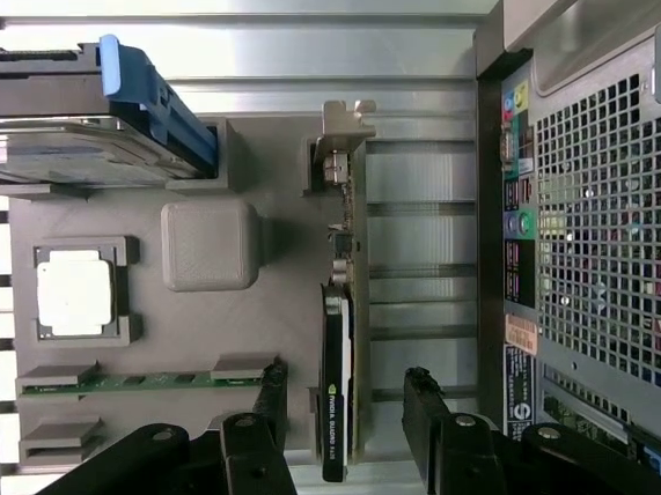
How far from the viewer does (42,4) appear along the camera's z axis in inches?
10.96

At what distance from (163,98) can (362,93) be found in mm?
161

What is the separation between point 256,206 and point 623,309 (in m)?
0.20

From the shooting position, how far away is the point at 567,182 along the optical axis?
8.21 inches

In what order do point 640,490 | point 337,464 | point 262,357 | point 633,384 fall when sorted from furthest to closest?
point 262,357, point 337,464, point 633,384, point 640,490

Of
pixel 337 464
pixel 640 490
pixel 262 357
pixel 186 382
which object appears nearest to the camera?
pixel 640 490

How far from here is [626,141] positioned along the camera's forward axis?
0.550 ft

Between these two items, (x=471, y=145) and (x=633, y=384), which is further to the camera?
(x=471, y=145)

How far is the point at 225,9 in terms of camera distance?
28.2 centimetres

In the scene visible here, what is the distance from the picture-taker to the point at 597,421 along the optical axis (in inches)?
7.62

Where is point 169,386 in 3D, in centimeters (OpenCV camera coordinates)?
(-9.2, 8.0, 25.8)

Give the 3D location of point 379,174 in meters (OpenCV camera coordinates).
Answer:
(0.031, -0.046, 0.288)

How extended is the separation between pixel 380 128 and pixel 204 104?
111 mm

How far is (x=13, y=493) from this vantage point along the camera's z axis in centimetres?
28.5

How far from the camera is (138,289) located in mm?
277

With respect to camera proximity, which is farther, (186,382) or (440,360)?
(440,360)

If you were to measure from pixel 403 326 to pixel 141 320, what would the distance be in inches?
6.42

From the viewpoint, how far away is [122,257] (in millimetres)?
266

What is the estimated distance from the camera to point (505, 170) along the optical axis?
0.874ft

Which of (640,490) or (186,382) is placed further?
(186,382)

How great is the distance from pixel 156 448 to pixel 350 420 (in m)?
0.13

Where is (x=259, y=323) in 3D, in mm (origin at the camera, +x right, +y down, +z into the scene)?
(-44, 47, 283)

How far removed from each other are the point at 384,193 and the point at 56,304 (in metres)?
0.21
